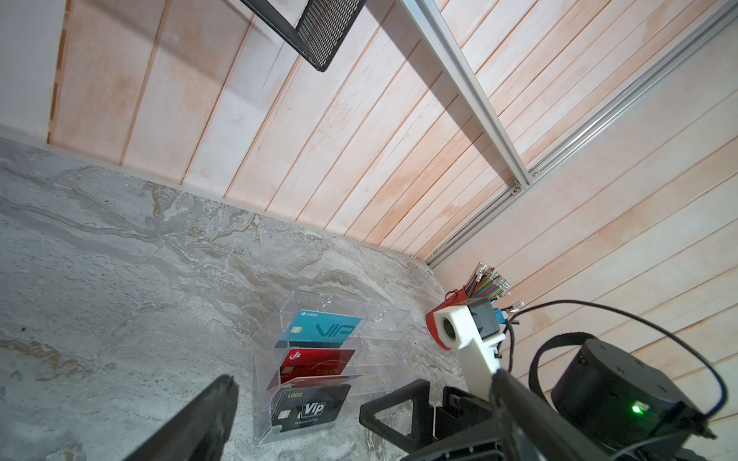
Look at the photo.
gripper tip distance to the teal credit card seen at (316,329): 19.5 cm
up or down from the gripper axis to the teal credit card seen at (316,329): down
